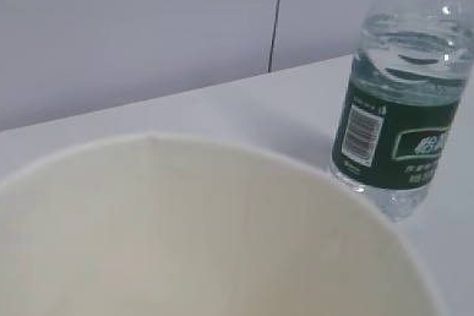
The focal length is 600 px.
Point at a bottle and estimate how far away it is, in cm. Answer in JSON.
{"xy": [414, 56], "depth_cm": 29.9}
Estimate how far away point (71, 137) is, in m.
0.415
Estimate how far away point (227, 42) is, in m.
0.495
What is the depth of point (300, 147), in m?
0.415
